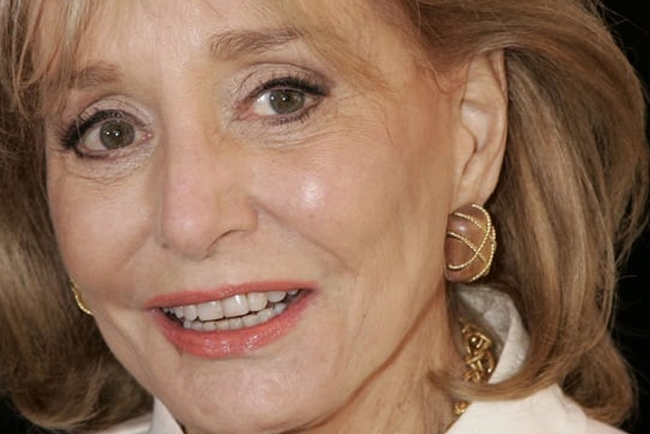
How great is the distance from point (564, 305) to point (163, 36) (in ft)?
2.04

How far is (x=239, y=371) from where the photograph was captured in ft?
11.3

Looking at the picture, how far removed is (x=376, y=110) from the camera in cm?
345

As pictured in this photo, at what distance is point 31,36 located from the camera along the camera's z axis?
11.7 feet

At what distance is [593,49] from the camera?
375 cm

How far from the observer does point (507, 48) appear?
12.3 ft

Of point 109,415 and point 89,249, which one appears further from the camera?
point 109,415

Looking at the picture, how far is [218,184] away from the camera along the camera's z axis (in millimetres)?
3350

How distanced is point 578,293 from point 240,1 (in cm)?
61

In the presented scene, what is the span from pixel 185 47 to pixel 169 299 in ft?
0.78

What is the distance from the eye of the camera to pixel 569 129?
3.85m

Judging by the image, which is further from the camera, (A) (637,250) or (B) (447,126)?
(A) (637,250)

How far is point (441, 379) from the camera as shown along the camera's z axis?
3686 mm

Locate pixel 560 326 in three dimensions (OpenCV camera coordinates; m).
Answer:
(0.22, 0.10, 3.77)

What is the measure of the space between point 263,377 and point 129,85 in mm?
273

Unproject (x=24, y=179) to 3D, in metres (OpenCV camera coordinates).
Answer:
(-0.30, -0.04, 4.06)

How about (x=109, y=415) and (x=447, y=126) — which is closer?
(x=447, y=126)

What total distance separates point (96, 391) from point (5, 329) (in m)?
0.12

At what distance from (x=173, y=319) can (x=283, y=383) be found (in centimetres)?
14

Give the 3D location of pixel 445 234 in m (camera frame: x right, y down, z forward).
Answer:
(0.11, 0.02, 3.66)

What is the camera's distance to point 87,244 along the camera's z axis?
3550 millimetres
